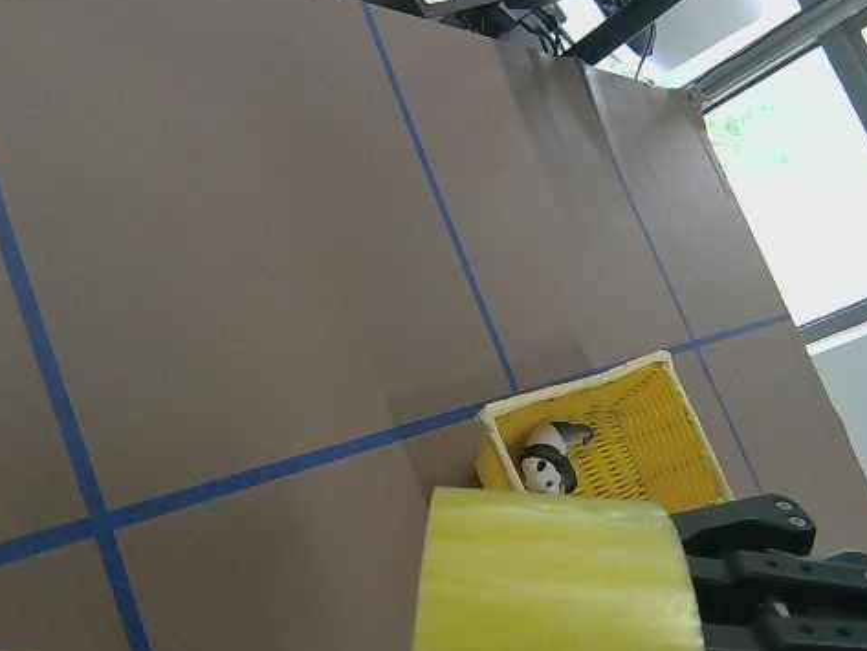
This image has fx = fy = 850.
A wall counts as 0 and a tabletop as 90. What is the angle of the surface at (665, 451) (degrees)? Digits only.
20

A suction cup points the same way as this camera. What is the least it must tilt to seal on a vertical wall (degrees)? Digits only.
37

